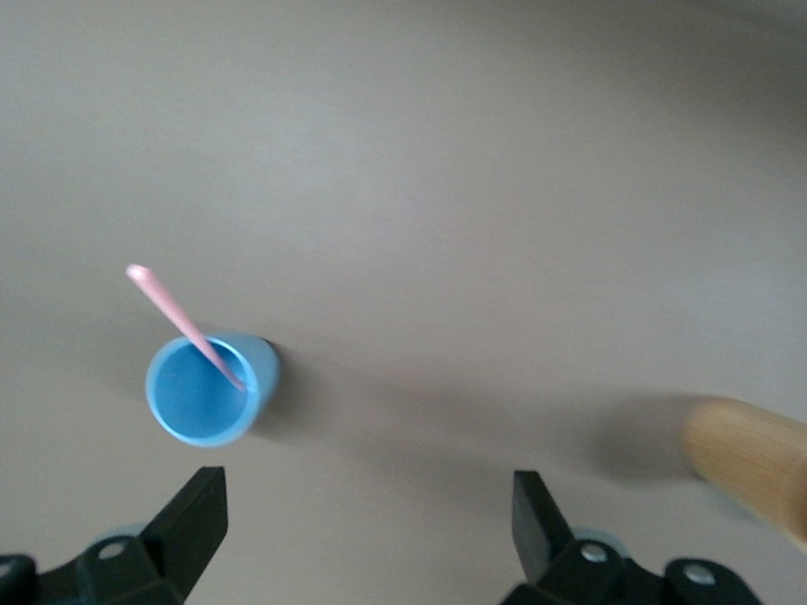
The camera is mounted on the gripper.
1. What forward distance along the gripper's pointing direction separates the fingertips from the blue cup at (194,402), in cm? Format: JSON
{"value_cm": 23.2}
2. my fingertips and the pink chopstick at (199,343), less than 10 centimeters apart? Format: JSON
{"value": false}
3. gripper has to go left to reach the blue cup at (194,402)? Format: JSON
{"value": true}
